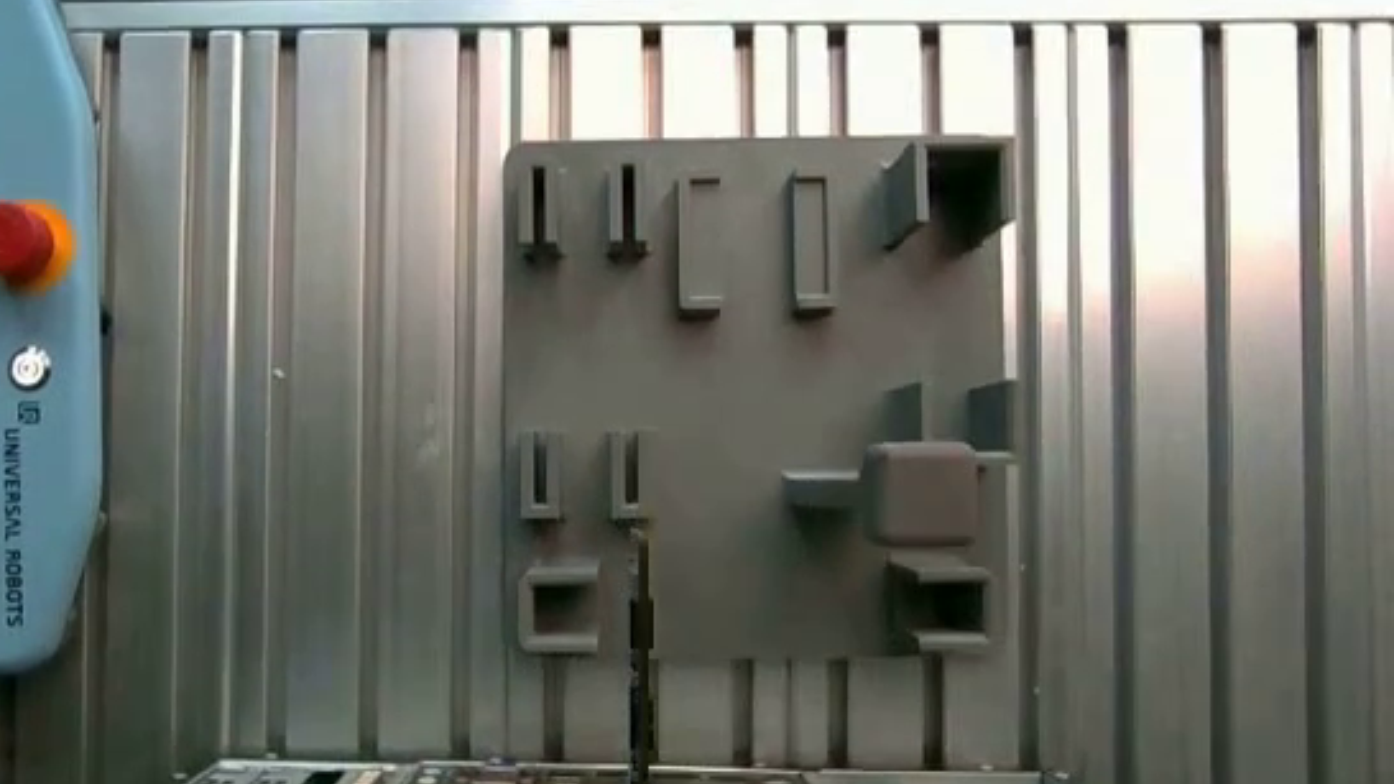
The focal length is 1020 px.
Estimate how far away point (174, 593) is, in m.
0.433
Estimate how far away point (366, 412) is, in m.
0.433
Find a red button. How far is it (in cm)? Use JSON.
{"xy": [11, 241], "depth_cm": 38.6}
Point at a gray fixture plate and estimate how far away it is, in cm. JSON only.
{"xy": [749, 374], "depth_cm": 42.0}
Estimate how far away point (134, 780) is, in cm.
43.1
